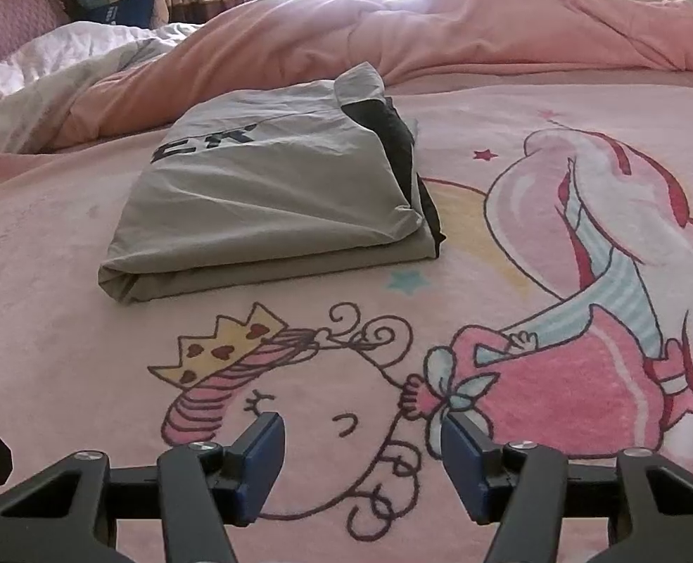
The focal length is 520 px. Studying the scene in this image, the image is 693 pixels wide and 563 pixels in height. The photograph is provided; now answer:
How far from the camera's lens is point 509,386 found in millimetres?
295

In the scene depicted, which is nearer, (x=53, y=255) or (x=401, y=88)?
(x=53, y=255)

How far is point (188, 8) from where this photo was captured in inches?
85.48

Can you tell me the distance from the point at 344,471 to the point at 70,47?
1739 millimetres

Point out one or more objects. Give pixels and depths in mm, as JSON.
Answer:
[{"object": "white quilt", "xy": [29, 89], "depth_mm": 850}, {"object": "pink duvet", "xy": [500, 33], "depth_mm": 854}]

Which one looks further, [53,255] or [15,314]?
[53,255]

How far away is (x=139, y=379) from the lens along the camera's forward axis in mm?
341

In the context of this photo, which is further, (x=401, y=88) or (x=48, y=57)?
(x=48, y=57)

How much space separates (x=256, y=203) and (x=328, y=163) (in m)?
0.072

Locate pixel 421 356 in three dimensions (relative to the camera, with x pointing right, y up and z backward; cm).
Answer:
(4.7, -4.7, -32.7)

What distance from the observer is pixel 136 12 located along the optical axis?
2.073m

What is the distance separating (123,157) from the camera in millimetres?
710

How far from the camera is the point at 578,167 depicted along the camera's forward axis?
498mm

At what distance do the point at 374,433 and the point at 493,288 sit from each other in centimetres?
14.6

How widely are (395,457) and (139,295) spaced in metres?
0.254

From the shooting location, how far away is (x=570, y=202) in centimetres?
44.7

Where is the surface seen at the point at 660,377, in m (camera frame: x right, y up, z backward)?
(0.189, -0.057, -0.274)

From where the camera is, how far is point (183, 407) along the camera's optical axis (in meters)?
0.316
